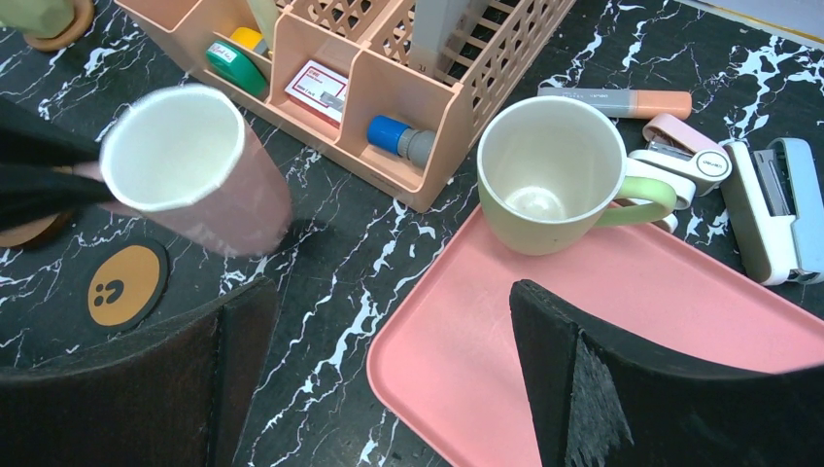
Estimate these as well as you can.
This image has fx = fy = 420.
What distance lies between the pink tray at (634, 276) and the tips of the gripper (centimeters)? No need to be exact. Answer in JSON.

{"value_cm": 23}

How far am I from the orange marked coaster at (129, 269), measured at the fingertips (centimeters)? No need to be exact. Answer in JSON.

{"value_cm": 34}

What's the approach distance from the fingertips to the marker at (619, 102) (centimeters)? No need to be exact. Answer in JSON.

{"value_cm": 22}

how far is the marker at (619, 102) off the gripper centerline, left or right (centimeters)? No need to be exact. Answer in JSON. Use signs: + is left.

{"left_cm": -18}

